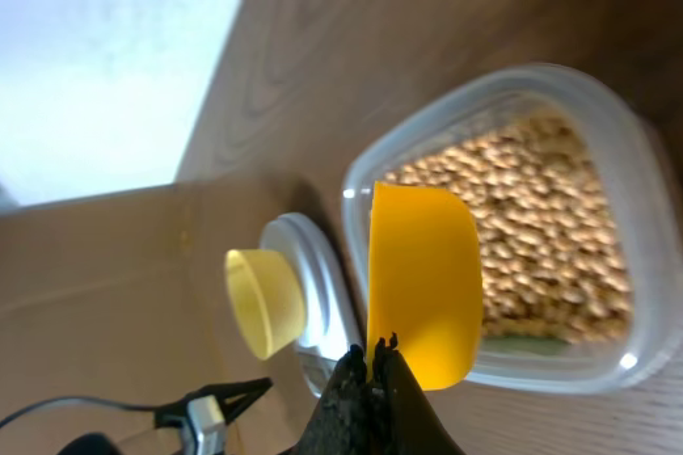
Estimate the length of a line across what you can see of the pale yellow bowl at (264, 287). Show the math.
True size ≈ 10.1 cm
Opposite edges: (253, 251), (280, 348)
Size in pixels = √((280 - 253)² + (348 - 251)²) = 101 px
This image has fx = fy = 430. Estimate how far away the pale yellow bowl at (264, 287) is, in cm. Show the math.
Distance = focal length · true size / size in pixels = 430 · 10.1 / 101 = 43.0 cm
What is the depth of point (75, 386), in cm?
100.7
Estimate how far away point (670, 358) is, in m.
0.186
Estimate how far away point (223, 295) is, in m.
0.929
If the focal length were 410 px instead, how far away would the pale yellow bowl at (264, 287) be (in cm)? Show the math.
Distance = focal length · true size / size in pixels = 410 · 10.1 / 101 = 41.0 cm
